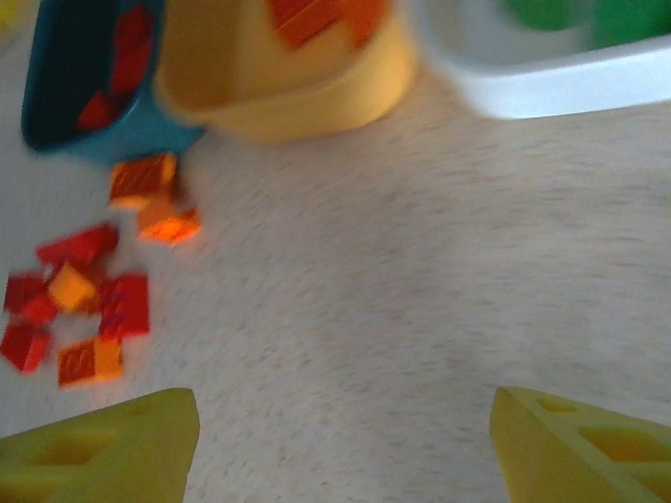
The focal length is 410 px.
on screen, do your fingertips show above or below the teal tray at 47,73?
below
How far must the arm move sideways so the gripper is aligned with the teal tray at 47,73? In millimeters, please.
left by 249 mm
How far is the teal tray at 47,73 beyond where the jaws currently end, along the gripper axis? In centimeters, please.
30.8 cm
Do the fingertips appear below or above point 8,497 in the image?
above
